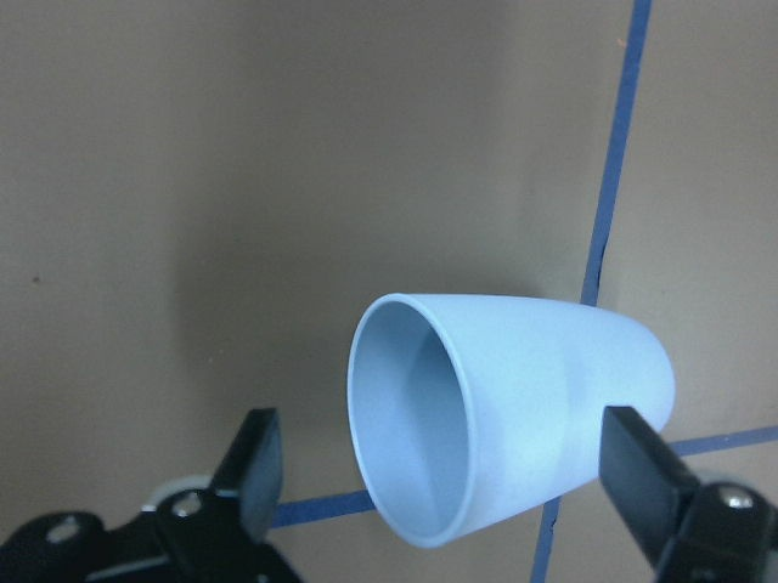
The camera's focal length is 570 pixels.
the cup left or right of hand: Right
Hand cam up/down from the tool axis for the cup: Up
